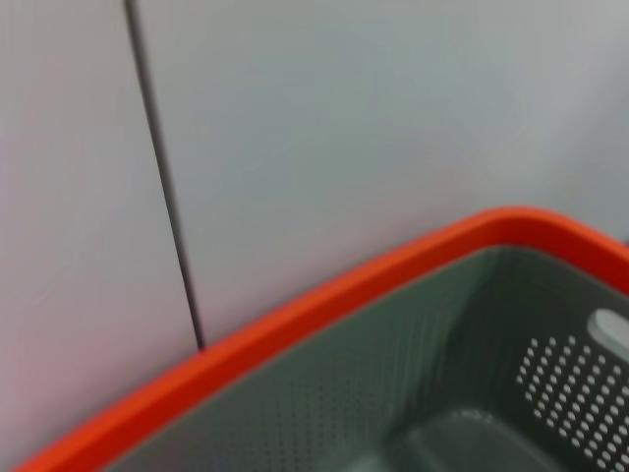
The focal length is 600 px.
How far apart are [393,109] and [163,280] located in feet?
0.48

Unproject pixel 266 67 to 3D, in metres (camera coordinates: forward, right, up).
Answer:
(0.255, -0.018, 0.073)

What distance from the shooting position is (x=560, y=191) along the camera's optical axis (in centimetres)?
48.5

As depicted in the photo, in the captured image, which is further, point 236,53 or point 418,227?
point 418,227

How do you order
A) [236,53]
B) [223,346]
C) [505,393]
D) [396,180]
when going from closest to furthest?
[236,53] < [223,346] < [396,180] < [505,393]

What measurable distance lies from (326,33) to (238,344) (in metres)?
0.15

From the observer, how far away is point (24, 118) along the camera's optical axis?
0.21 meters

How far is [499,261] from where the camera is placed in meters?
0.39

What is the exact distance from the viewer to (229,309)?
0.33m

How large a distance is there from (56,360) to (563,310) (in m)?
0.29

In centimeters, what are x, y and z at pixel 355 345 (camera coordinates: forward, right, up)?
(36.0, 2.8, -6.4)

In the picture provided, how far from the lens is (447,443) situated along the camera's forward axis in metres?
0.46

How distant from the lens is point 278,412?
35.2 cm

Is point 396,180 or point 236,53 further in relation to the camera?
point 396,180

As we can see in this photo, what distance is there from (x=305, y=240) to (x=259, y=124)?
0.09 metres

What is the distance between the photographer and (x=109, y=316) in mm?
285

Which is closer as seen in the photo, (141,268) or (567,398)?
(141,268)

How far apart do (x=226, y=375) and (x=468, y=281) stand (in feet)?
0.57

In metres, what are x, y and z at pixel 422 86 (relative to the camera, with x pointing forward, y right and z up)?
(0.320, 0.061, 0.082)

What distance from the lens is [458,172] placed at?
387mm

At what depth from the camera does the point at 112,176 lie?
0.24 meters

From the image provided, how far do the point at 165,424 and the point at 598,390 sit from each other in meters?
0.27

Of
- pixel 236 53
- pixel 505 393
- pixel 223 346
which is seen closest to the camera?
pixel 236 53
